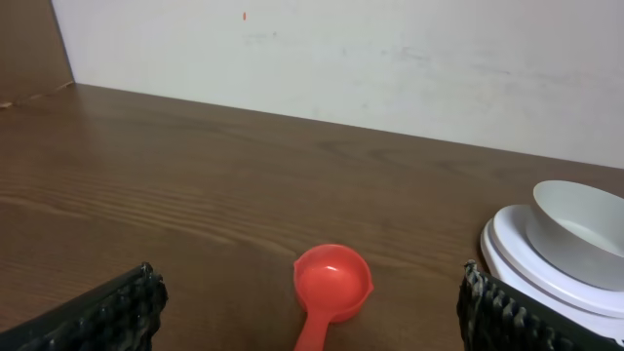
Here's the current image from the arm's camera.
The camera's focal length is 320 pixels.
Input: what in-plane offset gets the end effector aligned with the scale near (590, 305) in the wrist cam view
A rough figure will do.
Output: right by 0.24 m, down by 0.15 m
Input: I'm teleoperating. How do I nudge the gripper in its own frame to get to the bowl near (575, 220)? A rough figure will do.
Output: right by 0.29 m, down by 0.13 m, forward by 0.22 m
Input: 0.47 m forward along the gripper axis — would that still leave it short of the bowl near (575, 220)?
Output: no
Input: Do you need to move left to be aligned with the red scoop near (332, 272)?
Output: no
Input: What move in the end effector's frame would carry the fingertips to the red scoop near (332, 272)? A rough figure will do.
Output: right by 0.02 m, down by 0.14 m, forward by 0.16 m
